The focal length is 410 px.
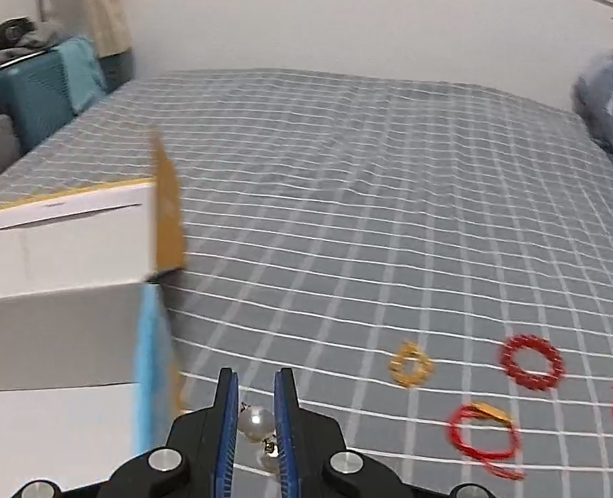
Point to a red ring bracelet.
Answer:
[530, 364]

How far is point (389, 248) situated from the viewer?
534 millimetres

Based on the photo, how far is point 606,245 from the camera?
558 mm

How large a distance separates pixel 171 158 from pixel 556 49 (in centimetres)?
106.5

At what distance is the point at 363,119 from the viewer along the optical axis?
921 millimetres

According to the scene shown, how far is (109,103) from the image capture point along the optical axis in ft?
3.48

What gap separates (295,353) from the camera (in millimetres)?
379

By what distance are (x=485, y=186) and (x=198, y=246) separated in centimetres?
51.9

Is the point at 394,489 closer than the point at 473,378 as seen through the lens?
Yes

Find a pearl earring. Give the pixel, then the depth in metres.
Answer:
(256, 425), 0.114 metres

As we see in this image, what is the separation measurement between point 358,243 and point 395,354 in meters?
0.20

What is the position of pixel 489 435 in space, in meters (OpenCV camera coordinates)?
(0.161, 0.153, 0.298)

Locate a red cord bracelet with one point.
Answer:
(484, 436)

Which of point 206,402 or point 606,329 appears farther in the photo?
point 606,329

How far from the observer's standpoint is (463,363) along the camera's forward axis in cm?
36.8

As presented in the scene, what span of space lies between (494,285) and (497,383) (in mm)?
161

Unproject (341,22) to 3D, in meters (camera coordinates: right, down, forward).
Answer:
(0.114, -0.639, 1.030)

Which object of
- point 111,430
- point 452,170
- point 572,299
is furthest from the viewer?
point 452,170

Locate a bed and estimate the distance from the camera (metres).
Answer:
[383,220], 0.595 metres

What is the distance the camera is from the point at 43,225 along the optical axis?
0.46 metres

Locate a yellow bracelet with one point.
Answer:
[412,364]

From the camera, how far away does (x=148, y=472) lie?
6.4 centimetres
